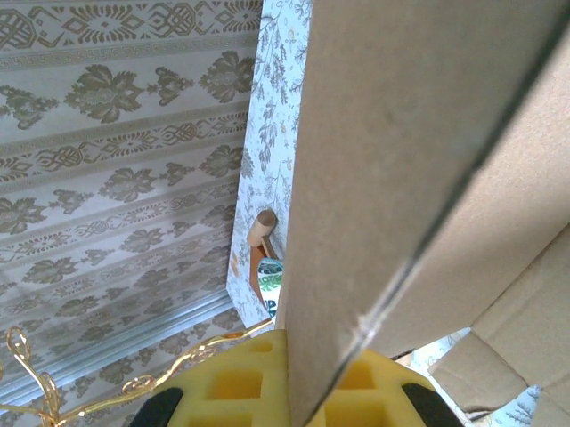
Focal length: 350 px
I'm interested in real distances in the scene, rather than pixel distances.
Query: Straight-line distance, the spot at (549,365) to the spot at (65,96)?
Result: It comes to 44.1 cm.
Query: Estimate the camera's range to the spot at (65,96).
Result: Its depth is about 33.1 cm.
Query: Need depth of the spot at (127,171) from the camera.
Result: About 44.3 cm from the camera.
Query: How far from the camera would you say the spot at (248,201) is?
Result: Roughly 54.3 cm.
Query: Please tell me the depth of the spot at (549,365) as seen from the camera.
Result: Maybe 20.4 cm.
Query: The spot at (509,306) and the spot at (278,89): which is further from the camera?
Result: The farther one is the spot at (278,89).
